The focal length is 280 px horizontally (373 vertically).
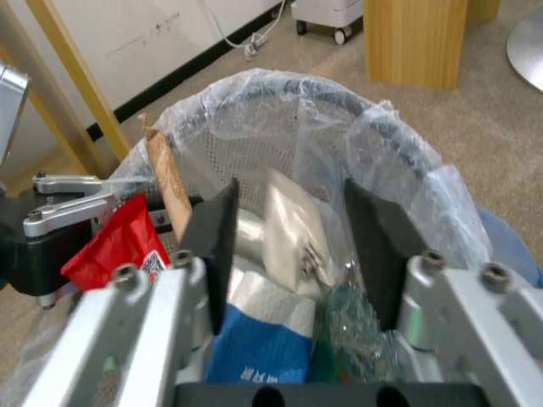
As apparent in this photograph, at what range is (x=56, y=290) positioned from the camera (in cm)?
14.1

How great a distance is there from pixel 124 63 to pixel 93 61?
0.105 metres

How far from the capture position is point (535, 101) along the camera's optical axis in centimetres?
55.4

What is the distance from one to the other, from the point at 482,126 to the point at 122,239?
673 mm

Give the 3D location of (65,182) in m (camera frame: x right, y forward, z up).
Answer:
(-0.143, 0.192, 0.010)

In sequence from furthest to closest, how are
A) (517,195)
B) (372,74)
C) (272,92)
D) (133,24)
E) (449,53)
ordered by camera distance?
(133,24), (372,74), (449,53), (517,195), (272,92)

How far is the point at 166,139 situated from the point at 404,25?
69.1cm

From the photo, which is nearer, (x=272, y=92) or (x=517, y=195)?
(x=272, y=92)

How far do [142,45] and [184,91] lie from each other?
0.664 feet

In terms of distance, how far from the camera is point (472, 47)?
747 millimetres

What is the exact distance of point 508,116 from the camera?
55.4 cm

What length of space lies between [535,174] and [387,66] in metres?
0.401

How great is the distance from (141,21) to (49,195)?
1099 mm

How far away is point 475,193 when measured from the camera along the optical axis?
471mm

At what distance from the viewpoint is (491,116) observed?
1.865ft

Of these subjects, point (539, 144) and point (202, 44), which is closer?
point (539, 144)

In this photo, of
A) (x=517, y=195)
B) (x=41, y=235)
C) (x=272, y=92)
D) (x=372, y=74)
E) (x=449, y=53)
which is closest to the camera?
(x=41, y=235)

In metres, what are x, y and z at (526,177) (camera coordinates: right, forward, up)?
(0.433, 0.456, 0.029)

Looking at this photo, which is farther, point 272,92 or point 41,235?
point 272,92

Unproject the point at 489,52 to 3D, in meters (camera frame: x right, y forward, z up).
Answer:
(0.573, 0.707, 0.289)

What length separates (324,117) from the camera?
0.170 m

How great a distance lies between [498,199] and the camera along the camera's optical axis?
449 millimetres

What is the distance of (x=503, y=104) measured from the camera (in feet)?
1.897
